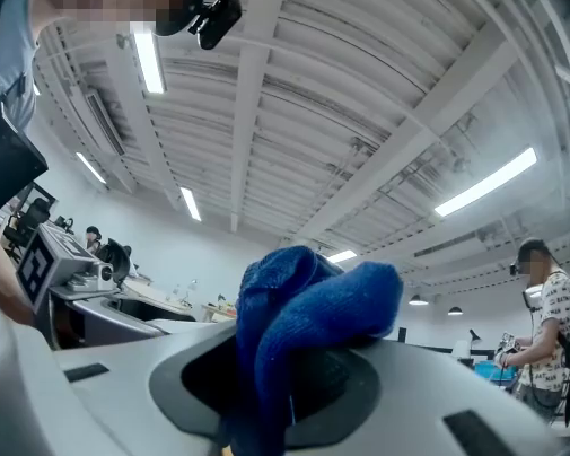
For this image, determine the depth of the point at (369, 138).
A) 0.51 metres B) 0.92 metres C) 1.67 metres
C)

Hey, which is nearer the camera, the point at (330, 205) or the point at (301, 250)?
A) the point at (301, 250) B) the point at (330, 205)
A)

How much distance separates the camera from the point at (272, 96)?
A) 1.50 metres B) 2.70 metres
A)

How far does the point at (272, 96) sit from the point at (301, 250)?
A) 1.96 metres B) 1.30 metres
A)

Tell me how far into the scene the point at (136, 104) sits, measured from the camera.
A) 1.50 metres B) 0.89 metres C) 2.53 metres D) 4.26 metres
A)

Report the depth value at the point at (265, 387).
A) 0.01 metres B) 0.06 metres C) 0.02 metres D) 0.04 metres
B)

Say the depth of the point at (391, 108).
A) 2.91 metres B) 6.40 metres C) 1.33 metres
C)

